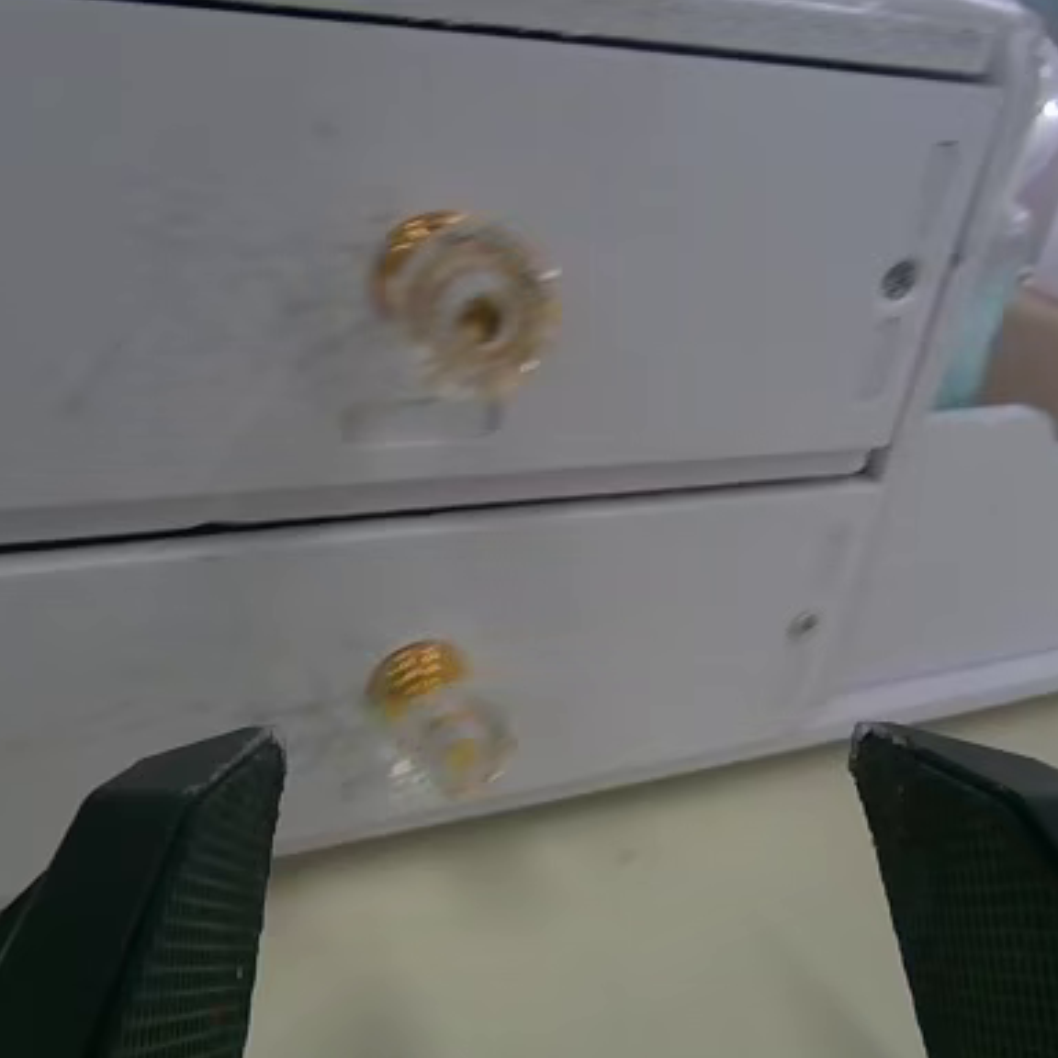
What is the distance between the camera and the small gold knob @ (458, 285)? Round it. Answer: approx. 12 cm
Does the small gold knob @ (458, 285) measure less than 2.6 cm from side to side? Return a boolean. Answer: true
